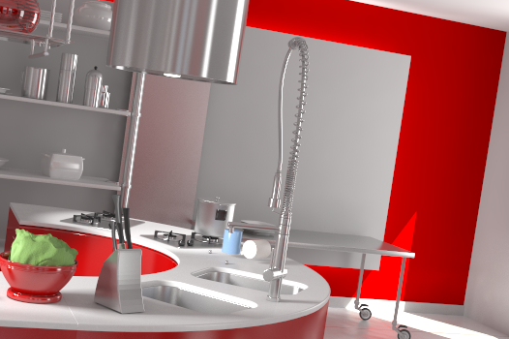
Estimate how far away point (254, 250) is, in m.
3.675
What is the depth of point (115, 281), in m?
2.504
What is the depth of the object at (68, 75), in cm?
577.6
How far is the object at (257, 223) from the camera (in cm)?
630.2
